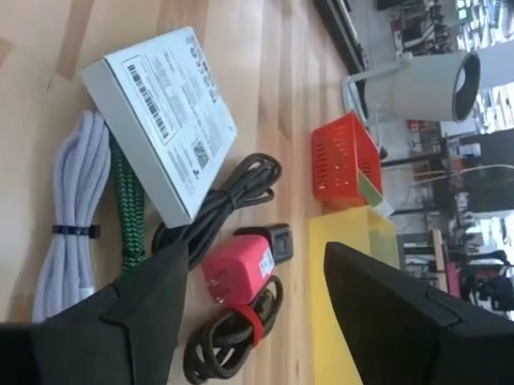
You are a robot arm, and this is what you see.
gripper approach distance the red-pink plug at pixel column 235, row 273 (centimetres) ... 9
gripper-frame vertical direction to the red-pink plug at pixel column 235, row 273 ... down
